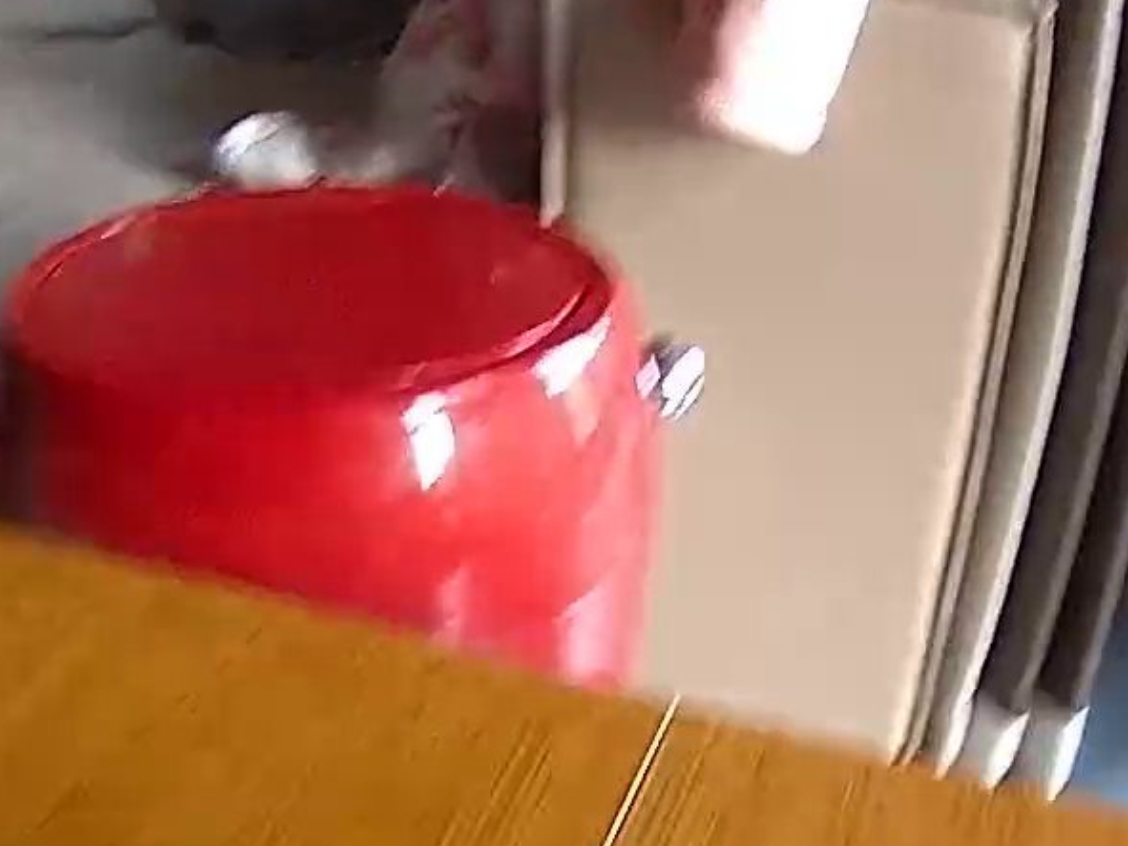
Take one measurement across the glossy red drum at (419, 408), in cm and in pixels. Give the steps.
Physical size ≈ 24.6 cm
Endpoints: (9, 295), (657, 474)
Apparent size = √((657 - 9)² + (474 - 295)²) = 672 px
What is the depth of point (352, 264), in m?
0.52
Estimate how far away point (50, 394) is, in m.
0.45
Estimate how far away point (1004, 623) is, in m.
0.97
